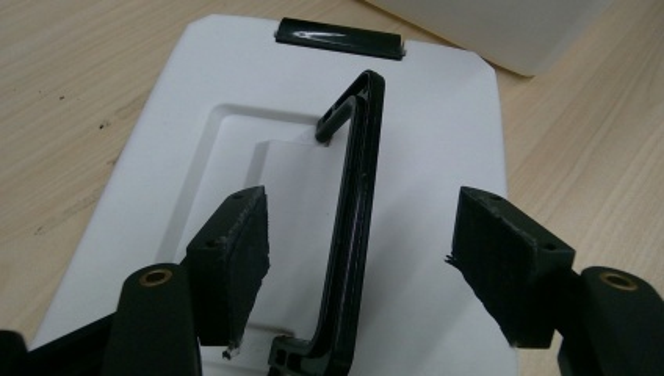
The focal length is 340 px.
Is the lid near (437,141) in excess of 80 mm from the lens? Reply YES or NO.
YES

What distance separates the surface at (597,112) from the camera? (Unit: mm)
Approximately 206 mm.

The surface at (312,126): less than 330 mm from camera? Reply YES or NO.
YES

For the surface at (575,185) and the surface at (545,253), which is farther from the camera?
The surface at (575,185) is farther.

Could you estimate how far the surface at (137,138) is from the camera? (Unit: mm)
It's 159 mm away.

